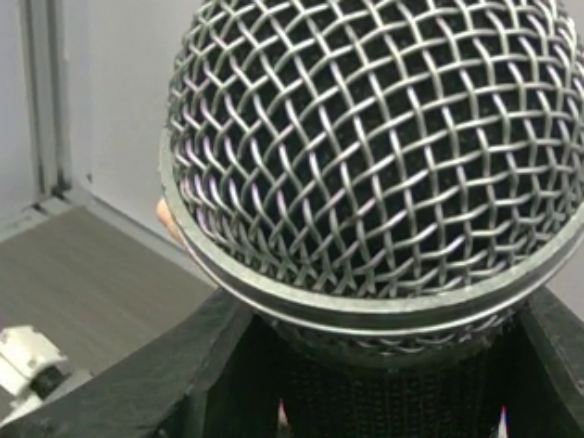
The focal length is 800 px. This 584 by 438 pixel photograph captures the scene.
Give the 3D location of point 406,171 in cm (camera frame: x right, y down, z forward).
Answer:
(1.1, -0.4, 7.5)

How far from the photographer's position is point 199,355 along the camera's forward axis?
104mm

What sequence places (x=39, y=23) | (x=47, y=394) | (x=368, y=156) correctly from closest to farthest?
(x=368, y=156), (x=47, y=394), (x=39, y=23)

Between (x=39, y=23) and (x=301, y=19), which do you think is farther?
(x=39, y=23)

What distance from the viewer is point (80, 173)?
936mm

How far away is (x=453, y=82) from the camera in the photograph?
75mm

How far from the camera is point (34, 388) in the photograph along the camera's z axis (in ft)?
0.909

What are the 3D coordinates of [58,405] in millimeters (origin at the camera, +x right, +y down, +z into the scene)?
(-24, 20, 90)

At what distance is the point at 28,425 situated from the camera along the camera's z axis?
8.4 cm

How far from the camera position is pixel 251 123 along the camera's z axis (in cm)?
8.0

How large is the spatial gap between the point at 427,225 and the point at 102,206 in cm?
85.2

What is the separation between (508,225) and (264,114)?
27 mm

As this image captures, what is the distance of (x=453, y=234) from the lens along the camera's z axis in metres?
0.077

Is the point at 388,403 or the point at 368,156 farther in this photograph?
the point at 388,403

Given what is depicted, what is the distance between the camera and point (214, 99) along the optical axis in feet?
0.276

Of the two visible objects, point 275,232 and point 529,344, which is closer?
point 275,232

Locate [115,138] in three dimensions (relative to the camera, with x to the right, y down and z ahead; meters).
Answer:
(-0.179, -0.085, 0.869)

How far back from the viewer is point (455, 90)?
75mm

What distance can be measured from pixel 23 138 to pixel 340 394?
2.820 ft

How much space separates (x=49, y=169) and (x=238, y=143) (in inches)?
35.15

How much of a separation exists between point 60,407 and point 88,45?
0.794m

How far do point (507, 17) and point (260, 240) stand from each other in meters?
0.034

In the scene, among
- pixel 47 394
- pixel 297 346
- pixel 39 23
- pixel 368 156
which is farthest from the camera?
pixel 39 23
